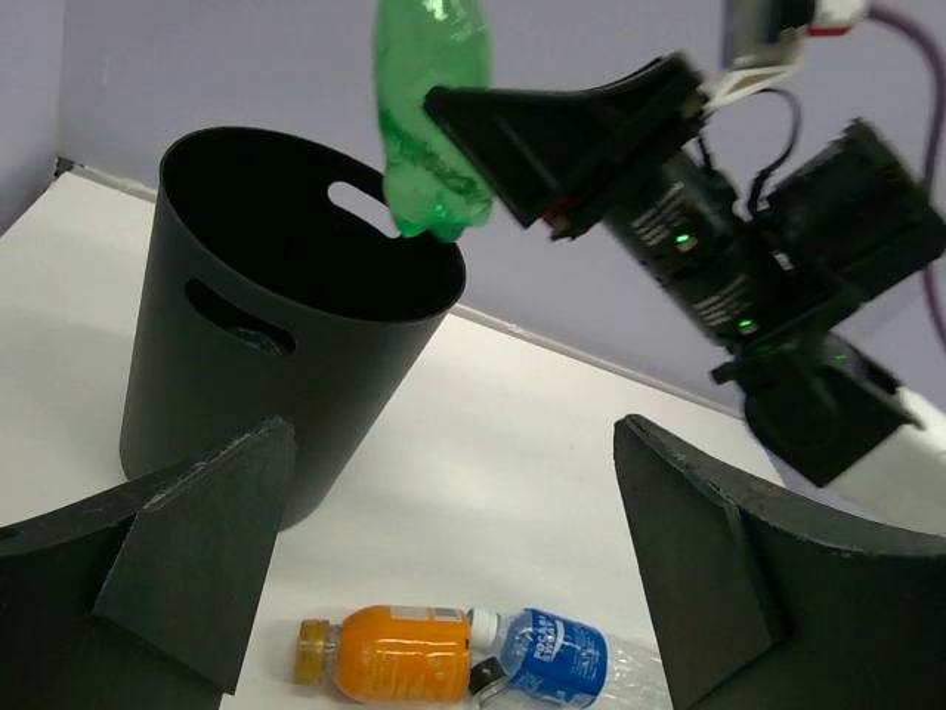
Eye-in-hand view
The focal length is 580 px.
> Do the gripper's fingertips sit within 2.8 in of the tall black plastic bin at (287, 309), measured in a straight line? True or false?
False
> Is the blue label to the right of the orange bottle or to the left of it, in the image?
Right
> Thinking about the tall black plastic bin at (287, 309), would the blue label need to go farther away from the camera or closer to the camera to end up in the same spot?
Closer
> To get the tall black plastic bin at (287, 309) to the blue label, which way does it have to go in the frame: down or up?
Down
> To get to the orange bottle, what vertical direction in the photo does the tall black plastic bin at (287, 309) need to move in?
Down
